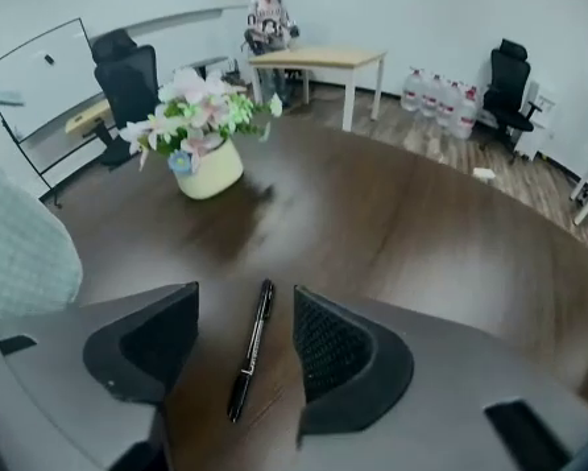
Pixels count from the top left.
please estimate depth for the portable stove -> No portable stove in view
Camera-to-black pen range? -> 20.3 centimeters
